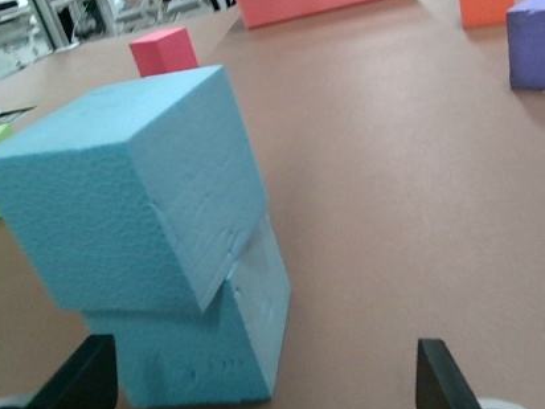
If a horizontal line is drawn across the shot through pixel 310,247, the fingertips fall below it.
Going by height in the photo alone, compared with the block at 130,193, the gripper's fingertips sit lower.
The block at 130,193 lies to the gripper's left.
